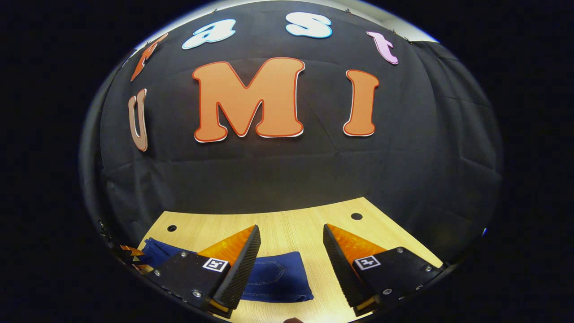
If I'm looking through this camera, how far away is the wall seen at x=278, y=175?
52.3 centimeters
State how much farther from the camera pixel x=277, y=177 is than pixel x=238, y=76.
19.1 centimeters
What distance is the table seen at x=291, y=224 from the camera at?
52.5 centimeters
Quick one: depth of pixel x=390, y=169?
62.7 centimeters
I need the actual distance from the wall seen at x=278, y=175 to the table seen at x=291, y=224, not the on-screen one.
23.1 centimeters
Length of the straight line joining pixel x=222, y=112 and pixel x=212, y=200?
40.0 centimeters
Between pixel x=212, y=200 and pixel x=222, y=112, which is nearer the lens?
Pixel x=222, y=112
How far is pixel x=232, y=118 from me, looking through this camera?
39.7 centimeters
